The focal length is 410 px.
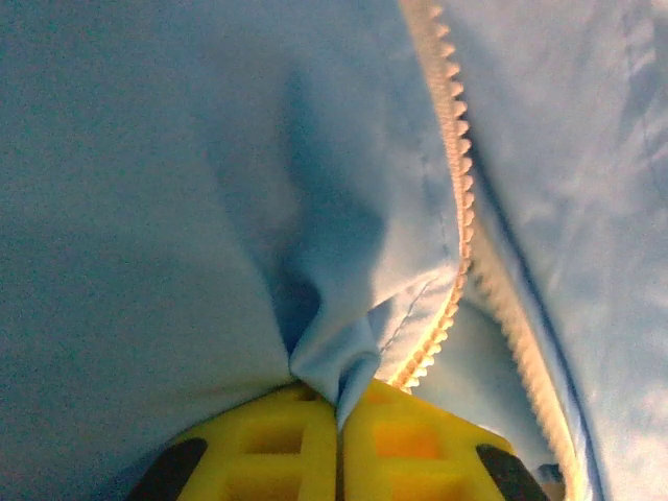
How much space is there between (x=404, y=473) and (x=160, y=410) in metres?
0.040

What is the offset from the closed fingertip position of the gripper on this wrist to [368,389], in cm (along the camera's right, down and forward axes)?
(0.6, -0.7, -1.3)

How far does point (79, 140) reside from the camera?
62 mm

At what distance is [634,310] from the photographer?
11.7 centimetres

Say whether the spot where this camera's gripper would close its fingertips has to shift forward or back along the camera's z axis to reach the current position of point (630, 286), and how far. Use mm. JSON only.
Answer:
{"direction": "forward", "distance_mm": 22}

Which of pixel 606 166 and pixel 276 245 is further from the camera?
pixel 606 166

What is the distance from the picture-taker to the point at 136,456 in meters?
0.066

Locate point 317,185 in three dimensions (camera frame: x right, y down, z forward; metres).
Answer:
(-0.003, -0.012, 0.079)

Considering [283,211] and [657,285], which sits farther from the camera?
[657,285]

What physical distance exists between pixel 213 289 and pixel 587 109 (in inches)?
4.06

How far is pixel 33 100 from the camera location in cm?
6.0

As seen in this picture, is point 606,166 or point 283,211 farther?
point 606,166

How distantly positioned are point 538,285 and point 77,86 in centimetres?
11.0

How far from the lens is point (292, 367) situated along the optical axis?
0.245 ft

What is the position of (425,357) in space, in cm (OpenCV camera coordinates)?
(2.1, 2.5, 9.3)

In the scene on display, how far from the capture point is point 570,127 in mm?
104

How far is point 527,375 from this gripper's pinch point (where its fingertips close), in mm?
55

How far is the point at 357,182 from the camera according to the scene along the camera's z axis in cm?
8.0

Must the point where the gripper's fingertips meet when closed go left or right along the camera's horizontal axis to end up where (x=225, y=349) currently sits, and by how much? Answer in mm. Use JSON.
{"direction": "left", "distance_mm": 20}

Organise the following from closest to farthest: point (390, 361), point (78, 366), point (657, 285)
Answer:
1. point (78, 366)
2. point (390, 361)
3. point (657, 285)

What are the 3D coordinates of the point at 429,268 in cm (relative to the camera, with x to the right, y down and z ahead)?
(2.1, 0.4, 8.9)

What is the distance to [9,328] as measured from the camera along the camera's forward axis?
5.9 centimetres

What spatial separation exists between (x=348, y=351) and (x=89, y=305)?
0.145 ft

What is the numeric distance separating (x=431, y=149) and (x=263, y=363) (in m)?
0.056

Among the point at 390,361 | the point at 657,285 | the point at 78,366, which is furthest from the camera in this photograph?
the point at 657,285

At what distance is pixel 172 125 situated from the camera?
0.066 meters
